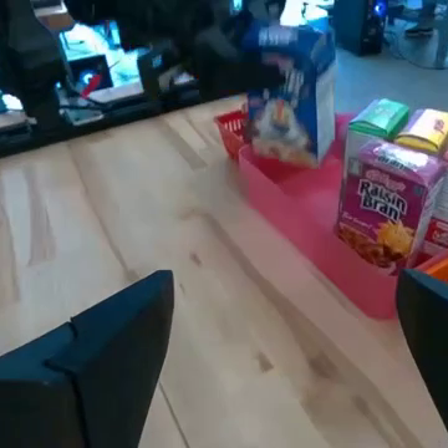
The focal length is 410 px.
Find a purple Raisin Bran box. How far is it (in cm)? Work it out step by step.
Position in the image: (396, 174)
Edges: (341, 193), (428, 221)
Apparent size = √((428 - 341)² + (221 - 193)²) = 91 px
True size ≈ 7.9 cm
Depth = focal length × true size / apparent size = 410 × 7.9 / 91 = 35.6 cm
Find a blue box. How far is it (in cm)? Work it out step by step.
Position in the image: (290, 110)
Edges: (288, 28), (288, 162)
Apparent size = 162 - 28 = 134 px
True size ≈ 12.4 cm
Depth = focal length × true size / apparent size = 410 × 12.4 / 134 = 37.9 cm
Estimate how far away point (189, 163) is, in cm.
58.8
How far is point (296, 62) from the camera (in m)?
0.326
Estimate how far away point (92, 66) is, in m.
2.205
